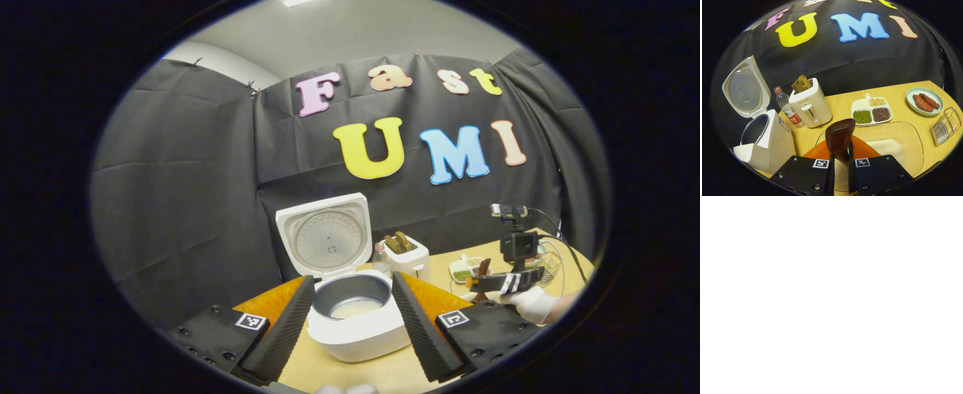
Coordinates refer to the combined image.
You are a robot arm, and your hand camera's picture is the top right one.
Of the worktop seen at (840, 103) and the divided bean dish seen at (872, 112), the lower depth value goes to the divided bean dish.
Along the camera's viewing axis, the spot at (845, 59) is 472 millimeters out.
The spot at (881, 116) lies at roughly 267 millimeters from the camera.
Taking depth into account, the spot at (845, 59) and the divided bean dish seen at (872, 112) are 371 millimeters apart.
